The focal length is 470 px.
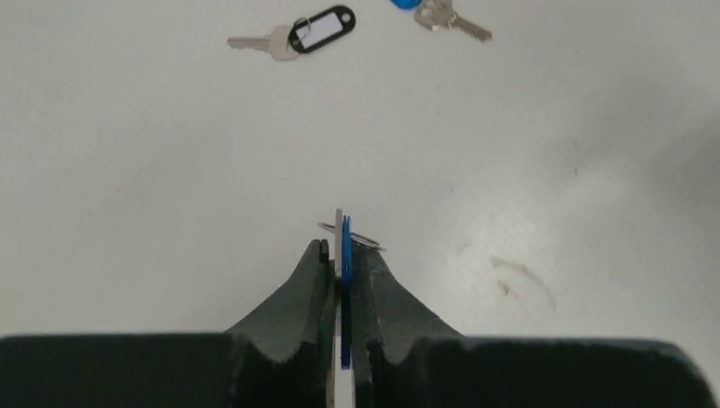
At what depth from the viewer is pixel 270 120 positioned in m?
0.318

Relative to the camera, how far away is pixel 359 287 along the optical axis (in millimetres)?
102

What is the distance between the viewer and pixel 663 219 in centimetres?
27.9

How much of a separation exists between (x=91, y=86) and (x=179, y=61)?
70 mm

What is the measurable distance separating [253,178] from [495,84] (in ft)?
0.558

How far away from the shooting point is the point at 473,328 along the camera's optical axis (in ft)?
0.932

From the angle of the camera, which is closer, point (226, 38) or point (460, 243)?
point (460, 243)

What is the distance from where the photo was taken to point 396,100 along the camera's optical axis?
30.9cm

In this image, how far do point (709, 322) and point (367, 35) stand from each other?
27.1cm

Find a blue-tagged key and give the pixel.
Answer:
(345,253)

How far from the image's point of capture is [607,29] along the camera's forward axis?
29.8cm

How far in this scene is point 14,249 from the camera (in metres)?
0.330

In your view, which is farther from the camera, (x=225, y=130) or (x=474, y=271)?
(x=225, y=130)

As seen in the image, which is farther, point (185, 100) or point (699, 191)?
point (185, 100)

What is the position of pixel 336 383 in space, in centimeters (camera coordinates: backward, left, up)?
(-9.2, 0.5, -3.5)

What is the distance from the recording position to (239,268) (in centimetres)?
30.7

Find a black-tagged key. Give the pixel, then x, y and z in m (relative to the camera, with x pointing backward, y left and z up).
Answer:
[319, 28], at (-0.319, 0.028, 0.120)

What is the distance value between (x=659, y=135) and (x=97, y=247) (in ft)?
1.227

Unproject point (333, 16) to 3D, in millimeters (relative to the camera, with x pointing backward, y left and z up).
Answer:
(-319, 18, 129)
